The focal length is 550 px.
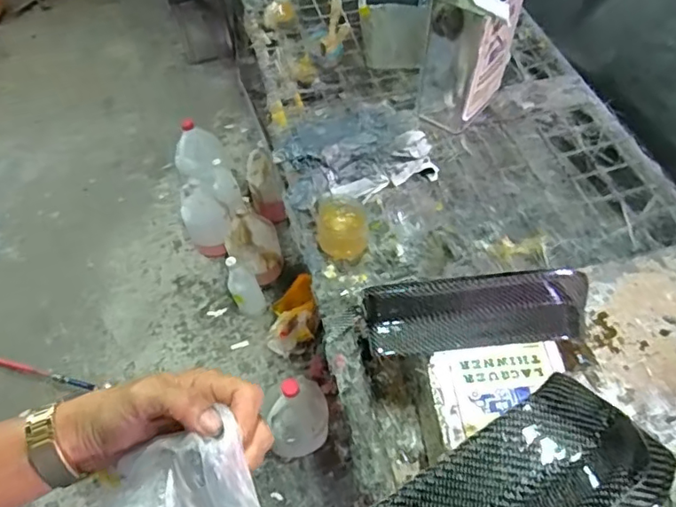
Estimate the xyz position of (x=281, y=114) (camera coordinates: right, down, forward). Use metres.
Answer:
(-0.110, -0.271, 1.060)

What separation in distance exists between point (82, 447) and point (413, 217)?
0.637m

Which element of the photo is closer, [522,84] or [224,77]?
[522,84]

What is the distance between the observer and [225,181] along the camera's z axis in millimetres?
1720

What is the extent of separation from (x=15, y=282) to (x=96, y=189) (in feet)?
1.441

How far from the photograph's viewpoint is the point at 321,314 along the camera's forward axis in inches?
32.23

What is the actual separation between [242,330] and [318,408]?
36.7 centimetres

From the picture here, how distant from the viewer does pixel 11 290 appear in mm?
1727

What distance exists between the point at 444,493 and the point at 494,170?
0.712 m

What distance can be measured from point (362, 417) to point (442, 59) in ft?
2.067

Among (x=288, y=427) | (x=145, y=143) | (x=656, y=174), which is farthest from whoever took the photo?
(x=145, y=143)

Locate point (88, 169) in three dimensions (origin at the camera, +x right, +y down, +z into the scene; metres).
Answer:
(-0.952, -0.320, 2.056)

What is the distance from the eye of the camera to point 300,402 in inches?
52.49

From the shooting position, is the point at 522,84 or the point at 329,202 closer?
the point at 329,202

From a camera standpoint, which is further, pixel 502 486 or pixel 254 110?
pixel 254 110

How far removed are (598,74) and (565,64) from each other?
82.7cm

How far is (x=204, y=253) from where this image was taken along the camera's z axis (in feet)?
5.678

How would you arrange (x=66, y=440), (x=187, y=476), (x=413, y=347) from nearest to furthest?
(x=187, y=476) → (x=66, y=440) → (x=413, y=347)

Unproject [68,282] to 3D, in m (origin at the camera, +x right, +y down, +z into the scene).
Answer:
(-0.859, 0.092, 1.731)

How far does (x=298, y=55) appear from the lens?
1149 mm

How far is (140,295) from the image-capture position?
5.650 ft

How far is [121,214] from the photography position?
6.268 ft

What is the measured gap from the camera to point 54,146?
214.4cm
